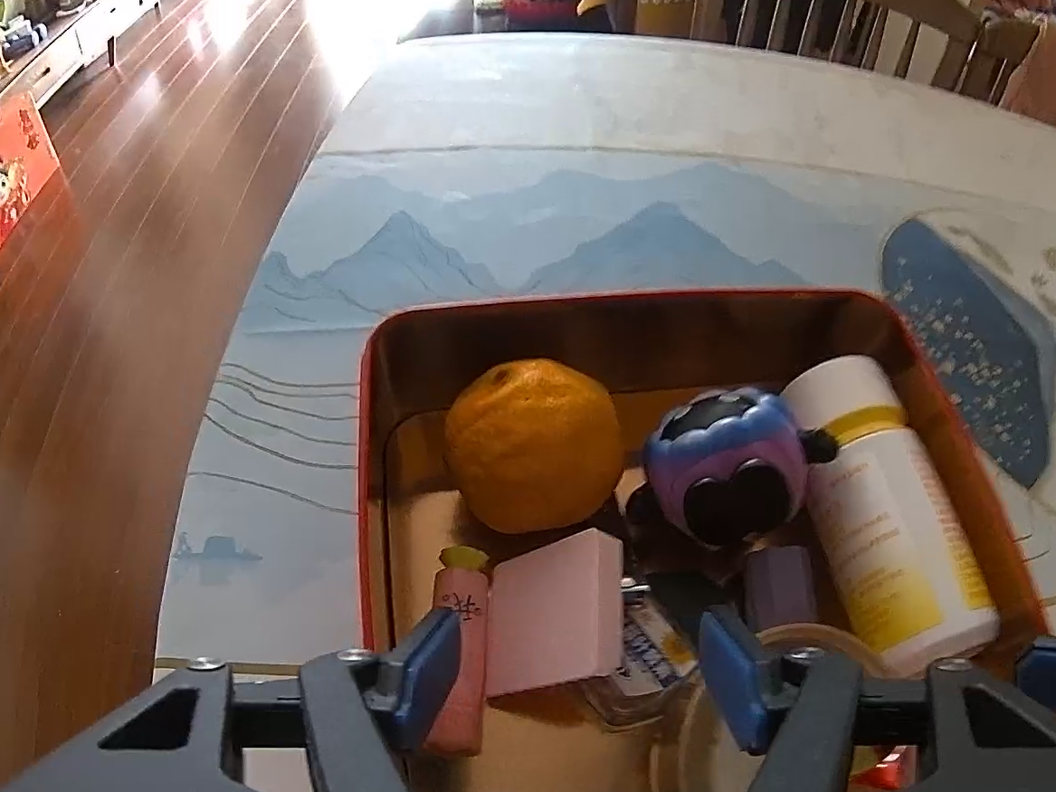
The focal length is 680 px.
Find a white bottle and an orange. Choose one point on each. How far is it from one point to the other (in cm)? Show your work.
White bottle: at (902, 560), depth ≈ 18.1 cm
Orange: at (535, 454), depth ≈ 18.6 cm
Gap in the image plane ≈ 11.1 cm
Depth gap = 18.6 - 18.1 = 0.5 cm
Total distance = √(gap in the image plane² + depth gap²) = √(11.1² + 0.5²) = 11.1 cm
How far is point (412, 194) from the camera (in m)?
0.33
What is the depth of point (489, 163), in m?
0.35
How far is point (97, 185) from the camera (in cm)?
153.6
